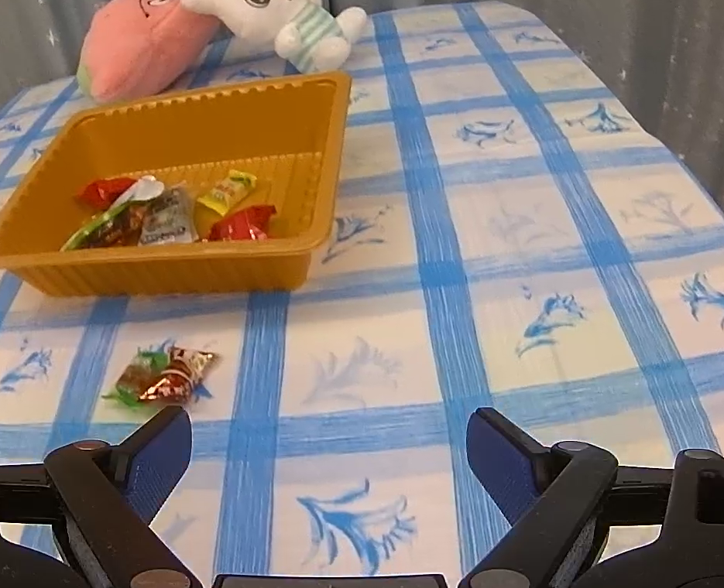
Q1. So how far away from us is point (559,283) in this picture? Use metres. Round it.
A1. 0.35

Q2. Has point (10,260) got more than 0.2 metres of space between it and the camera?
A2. yes

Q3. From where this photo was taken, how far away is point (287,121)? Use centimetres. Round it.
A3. 47

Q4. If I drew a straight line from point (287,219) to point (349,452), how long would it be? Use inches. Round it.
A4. 8

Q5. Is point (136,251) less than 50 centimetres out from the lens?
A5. yes

